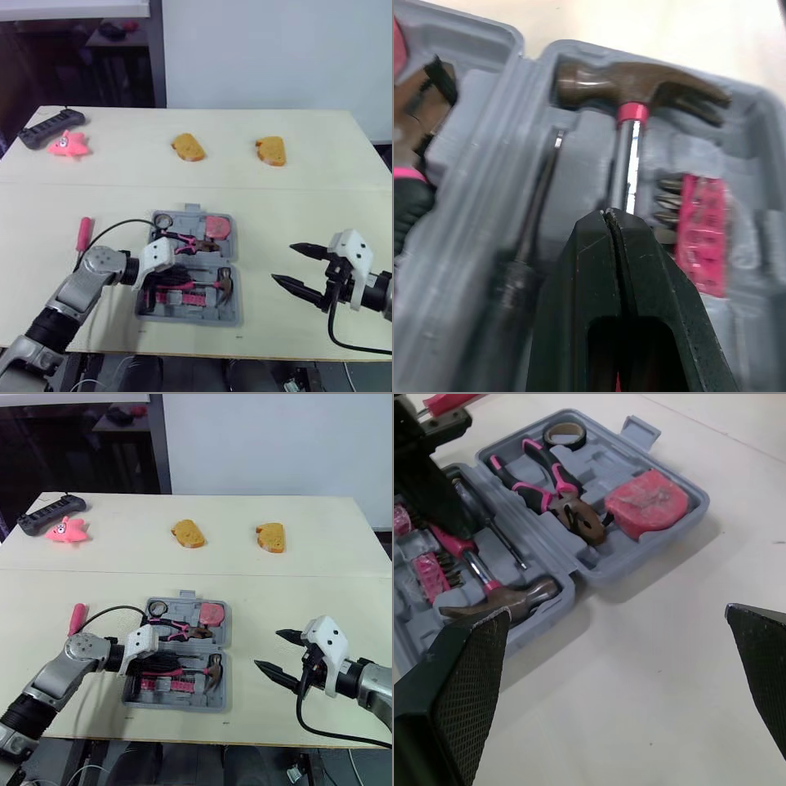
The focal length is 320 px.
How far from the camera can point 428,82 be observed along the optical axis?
130 millimetres

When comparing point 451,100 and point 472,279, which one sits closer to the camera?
point 472,279

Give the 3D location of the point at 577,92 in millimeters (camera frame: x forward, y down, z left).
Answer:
(146, -47, 6)

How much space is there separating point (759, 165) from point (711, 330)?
0.116 metres

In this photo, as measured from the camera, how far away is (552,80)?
0.484ft

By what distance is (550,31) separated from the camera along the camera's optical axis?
0.640 feet

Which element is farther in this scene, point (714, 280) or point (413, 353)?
point (714, 280)

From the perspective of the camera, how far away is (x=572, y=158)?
0.126 meters

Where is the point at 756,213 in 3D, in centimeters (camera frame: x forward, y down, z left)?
(13.6, 0.7, -6.9)

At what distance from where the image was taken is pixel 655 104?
145mm

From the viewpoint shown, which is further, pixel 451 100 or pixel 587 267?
pixel 451 100

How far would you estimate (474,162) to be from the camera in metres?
0.116

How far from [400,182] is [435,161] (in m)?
0.015

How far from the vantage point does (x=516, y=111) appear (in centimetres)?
13.2

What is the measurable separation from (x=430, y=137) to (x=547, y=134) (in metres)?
0.045

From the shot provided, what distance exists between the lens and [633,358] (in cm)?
6.1

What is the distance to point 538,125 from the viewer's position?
132 mm

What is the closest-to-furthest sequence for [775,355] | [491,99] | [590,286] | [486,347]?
[590,286] < [486,347] < [775,355] < [491,99]

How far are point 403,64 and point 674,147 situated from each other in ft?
0.425

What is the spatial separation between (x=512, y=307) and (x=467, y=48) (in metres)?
0.129

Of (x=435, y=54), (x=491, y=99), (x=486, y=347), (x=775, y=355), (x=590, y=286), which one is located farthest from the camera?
(x=435, y=54)

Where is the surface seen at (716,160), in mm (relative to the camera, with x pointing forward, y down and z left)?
(138, -15, -53)
